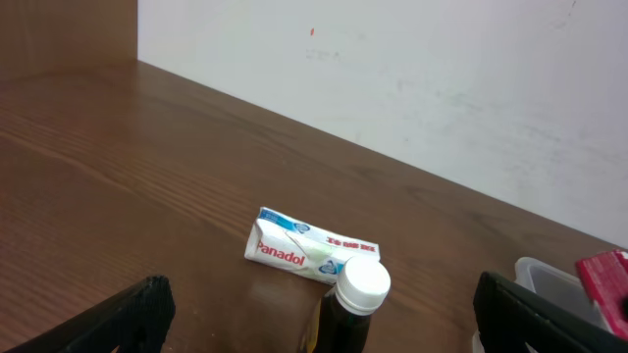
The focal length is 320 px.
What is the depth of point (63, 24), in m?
0.519
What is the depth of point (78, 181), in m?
0.341
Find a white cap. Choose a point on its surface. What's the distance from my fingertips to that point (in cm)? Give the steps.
Where the fingertips would meet: pixel (313, 290), depth ≈ 9.5 cm
White cap: pixel (363, 284), depth ≈ 18.3 cm
Ahead = object depth - fingertip depth = 18.3 - 9.5 = 8.8 cm
Right of the fingertips ≈ 2.8 cm
Down from the fingertips ≈ 2.8 cm
Distance = sqrt(ahead^2 + right^2 + down^2) = sqrt(8.8^2 + 2.8^2 + 2.8^2) = 9.6 cm
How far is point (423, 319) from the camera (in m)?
0.316
